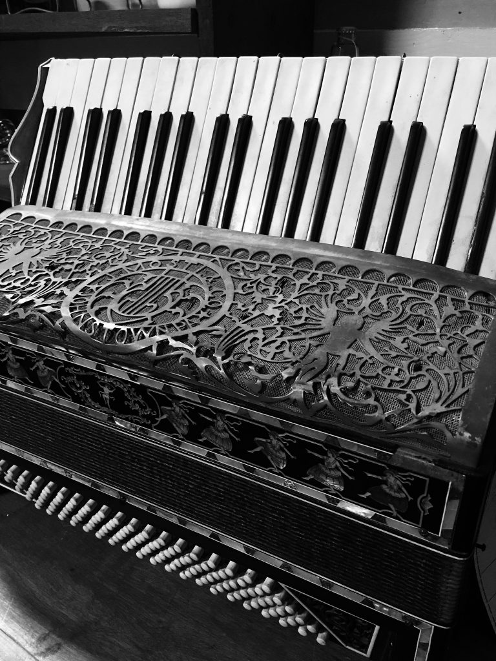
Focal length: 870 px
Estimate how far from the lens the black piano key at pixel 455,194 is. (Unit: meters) 0.51
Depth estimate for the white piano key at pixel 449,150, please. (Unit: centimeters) 51
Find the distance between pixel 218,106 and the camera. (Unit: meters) 0.58
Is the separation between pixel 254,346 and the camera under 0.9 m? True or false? True
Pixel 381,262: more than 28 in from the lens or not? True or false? False
